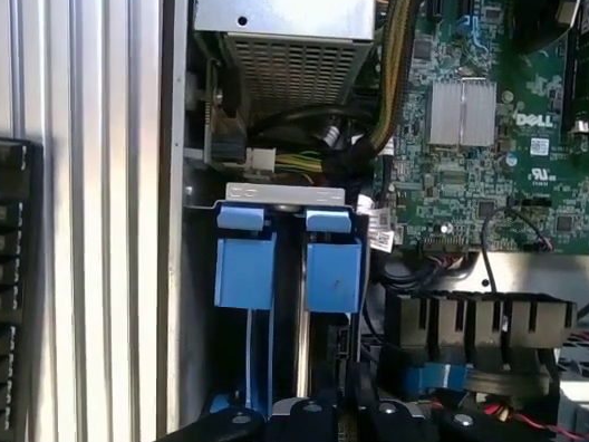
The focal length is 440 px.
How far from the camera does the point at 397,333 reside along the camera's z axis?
0.234 m

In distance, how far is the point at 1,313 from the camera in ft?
0.984

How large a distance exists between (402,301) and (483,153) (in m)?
0.138

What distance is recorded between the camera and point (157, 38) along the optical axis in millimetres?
324

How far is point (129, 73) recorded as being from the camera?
0.324 meters

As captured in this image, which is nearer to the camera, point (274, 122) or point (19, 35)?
point (274, 122)

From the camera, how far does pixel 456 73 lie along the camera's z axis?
0.302 metres

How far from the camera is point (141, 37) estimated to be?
32.4 centimetres

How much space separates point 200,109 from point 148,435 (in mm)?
275

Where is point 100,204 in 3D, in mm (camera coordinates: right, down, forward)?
(-142, -12, 327)

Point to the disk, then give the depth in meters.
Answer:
(330, 275), 0.167 meters

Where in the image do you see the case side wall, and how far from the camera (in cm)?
[174,247], 15.2 cm

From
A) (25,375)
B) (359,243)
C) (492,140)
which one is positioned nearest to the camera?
(359,243)

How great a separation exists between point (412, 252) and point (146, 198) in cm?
19.7

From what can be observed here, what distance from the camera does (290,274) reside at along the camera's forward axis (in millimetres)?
190

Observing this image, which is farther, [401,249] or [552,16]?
[401,249]

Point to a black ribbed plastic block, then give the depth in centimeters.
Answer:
[476, 314], 23.2 centimeters

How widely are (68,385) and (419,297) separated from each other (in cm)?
27.2

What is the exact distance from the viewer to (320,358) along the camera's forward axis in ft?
0.572

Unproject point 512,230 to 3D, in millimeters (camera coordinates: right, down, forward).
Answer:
(155, 7, 307)
